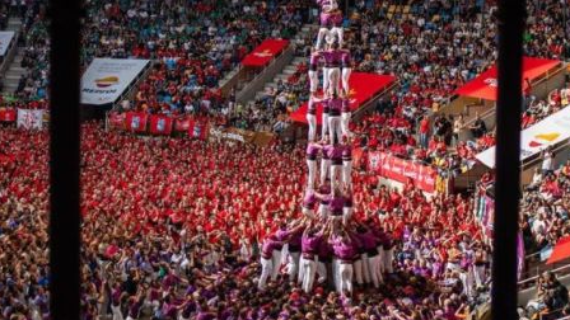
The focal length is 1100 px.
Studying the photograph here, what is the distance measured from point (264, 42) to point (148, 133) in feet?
30.4

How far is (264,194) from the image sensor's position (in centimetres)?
2965

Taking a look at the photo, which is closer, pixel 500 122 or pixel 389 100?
pixel 500 122

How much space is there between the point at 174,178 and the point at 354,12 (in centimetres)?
2178

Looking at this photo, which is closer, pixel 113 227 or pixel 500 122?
pixel 500 122

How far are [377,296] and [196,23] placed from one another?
37.9 metres

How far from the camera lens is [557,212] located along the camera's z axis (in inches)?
974

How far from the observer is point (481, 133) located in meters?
36.7

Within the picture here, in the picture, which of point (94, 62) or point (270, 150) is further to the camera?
point (94, 62)

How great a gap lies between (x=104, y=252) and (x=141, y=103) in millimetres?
26452

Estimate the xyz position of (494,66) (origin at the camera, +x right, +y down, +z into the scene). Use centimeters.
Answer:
(778, -348, 4098)

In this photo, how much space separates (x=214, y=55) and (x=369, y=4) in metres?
8.09

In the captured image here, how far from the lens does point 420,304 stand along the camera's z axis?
21450 millimetres

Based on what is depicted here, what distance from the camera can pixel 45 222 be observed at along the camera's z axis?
2841cm

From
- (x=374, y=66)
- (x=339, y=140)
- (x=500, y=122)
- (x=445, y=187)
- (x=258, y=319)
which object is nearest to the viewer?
(x=500, y=122)

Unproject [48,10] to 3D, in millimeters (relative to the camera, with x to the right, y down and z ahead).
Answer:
(-1286, -815, 5984)

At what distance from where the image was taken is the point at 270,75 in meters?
52.0

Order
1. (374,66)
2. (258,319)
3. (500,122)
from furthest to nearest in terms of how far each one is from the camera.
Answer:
(374,66) → (258,319) → (500,122)

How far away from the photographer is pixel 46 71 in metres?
56.7

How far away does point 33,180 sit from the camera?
34073 millimetres

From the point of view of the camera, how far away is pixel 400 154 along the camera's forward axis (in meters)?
35.7

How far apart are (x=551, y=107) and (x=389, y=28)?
16.9 meters

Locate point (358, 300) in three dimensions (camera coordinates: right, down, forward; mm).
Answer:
(1490, 2863, 22391)
